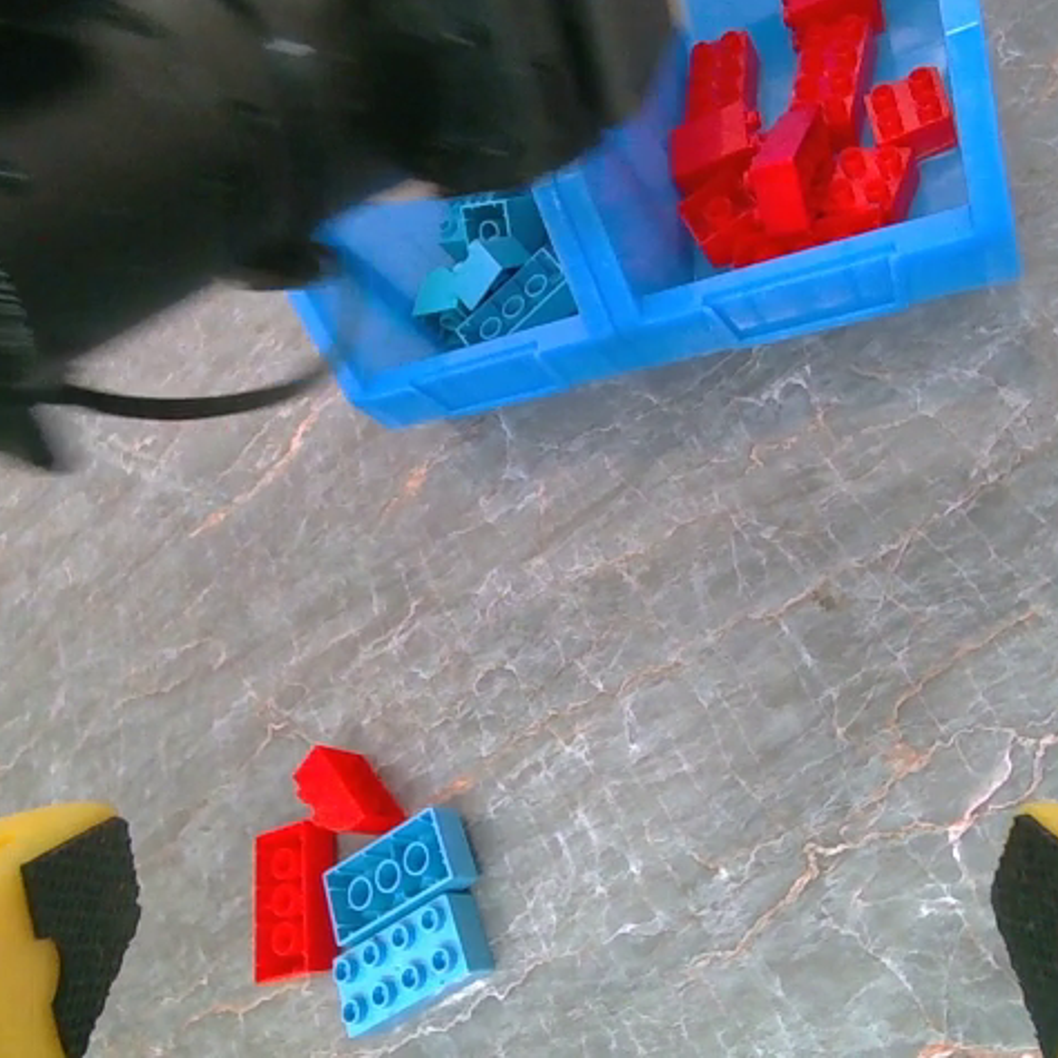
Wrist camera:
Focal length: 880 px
Q1. To push the red lego at <295, 945> off the nearer of the photo's left and right edges, which side of it do I poke, left or right?
a: left
b: right
A1. b

Q2. To find the red lego at <295, 945> in a copy of this photo flipped top-to-bottom, should you look on the right or left?
a: left
b: right
A2. a

